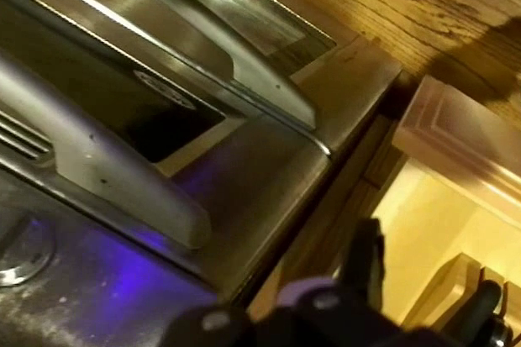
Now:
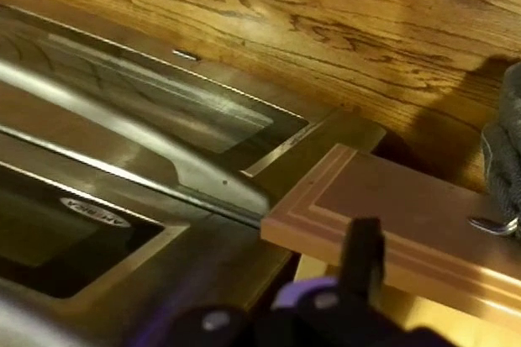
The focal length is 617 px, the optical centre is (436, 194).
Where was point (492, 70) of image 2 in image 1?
[513, 30]
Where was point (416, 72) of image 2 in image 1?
[441, 16]
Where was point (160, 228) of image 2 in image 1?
[221, 116]
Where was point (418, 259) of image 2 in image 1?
[513, 186]
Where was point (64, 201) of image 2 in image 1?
[137, 73]
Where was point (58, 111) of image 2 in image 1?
out of view
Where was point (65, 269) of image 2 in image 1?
[147, 137]
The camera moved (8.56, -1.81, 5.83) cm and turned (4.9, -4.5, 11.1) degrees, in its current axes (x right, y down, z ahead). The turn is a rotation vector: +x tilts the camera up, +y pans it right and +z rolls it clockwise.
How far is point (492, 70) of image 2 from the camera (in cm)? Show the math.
Match in image 1: (513, 30)
Lens distortion: small
With the camera's turn undone = (513, 30) rotated by (-4.9, 4.5, -11.1) degrees = (533, 67)
Shift in x = 533 − 492 = 41 px
Pixels from centre = 533 − 436 = 97 px
Depth = (focal length × move right − pixels from centre × move ahead) / shift = (617 × 8.56 − 97 × 5.83) / 41 = (5281.52 − 565.51) / 41 = 4716.01 / 41 = 115.0 cm
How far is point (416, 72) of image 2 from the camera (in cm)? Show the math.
Match in image 1: (441, 16)
Lens distortion: small
With the camera's turn undone = (441, 16) rotated by (-4.9, 4.5, -11.1) degrees = (460, 69)
Shift in x = 460 − 416 = 44 px
Pixels from centre = 460 − 436 = 24 px
Depth = (focal length × move right − pixels from centre × move ahead) / shift = (617 × 8.56 − 24 × 5.83) / 44 = (5281.52 − 139.92) / 44 = 5141.6 / 44 = 116.9 cm
